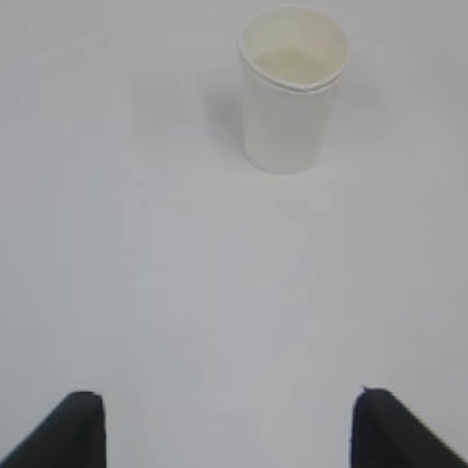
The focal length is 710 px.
In this image, is the cup seen at (291,46) narrower than 0.13 m? (Y/N)
Y
How much does the cup seen at (291,46) measure along its longest side (metres)?
0.103 m
Tell me the distance from the viewpoint to the cup seen at (291,46). (Unit: metres)
0.436 m
